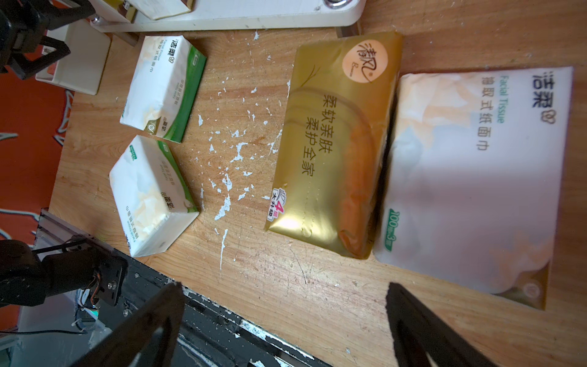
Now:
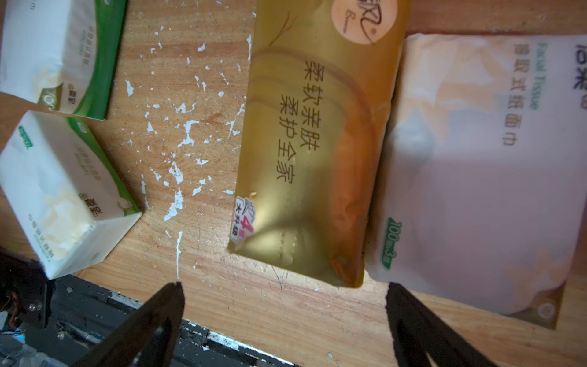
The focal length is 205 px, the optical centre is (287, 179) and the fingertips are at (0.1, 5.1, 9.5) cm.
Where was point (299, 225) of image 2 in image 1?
[316, 206]
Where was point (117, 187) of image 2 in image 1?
[184, 191]
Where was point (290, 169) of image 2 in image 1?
[312, 166]
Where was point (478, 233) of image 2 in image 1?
[462, 221]
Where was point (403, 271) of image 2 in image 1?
[402, 255]
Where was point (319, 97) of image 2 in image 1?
[333, 117]
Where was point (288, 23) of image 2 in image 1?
[313, 72]
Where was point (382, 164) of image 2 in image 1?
[386, 169]
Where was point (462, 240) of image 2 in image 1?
[449, 227]
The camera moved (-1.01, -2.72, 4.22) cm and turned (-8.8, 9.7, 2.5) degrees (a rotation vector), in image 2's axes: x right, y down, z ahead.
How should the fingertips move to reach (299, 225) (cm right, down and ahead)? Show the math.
Same point in image 1: (316, 206)
Lens distortion: small
Corrected for the turn = (316, 206) rotated by (8.8, -9.7, -2.5) degrees = (281, 174)
Parallax in y = 174 − 225 = -51 px
Pixels from centre = 174 − 179 = -5 px
Depth = (focal length × move down − pixels from centre × move ahead) ÷ parallax = (205 × (-2.72) − (-5) × 4.22) ÷ (-51) = (-557.6 − (-21.1)) ÷ (-51) = -536.5 ÷ (-51) = 10.5 cm
Right of the camera ≈ 0.6 cm
Down from the camera ≈ 2.2 cm
Offset = (right, down, depth) − fingertips = (0.6, 2.2, 10.5) − (0.1, 5.1, 9.5) = (0.5, -2.9, 1.0) cm
If I closed now, would that point be between the fingertips? no
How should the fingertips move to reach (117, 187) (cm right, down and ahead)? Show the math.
Same point in image 1: (184, 191)
Lens distortion: small
Corrected for the turn = (184, 191) rotated by (8.8, -9.7, -2.5) degrees = (136, 165)
Parallax in y = 165 − 187 = -22 px
Pixels from centre = 165 − 179 = -14 px
Depth = (focal length × move down − pixels from centre × move ahead) ÷ parallax = (205 × (-2.72) − (-14) × 4.22) ÷ (-22) = (-557.6 − (-59.08)) ÷ (-22) = -498.52 ÷ (-22) = 22.7 cm
Right of the camera = (x − centre x) × depth ÷ focal length = (117 − 287) × 22.7 ÷ 205 = -18.8 cm
Down from the camera = (y − centre y) × depth ÷ focal length = (187 − 179) × 22.7 ÷ 205 = 0.9 cm
Offset = (right, down, depth) − fingertips = (-18.8, 0.9, 22.7) − (0.1, 5.1, 9.5) = (-18.9, -4.2, 13.2) cm
If I closed now, would that point be between the fingertips? no
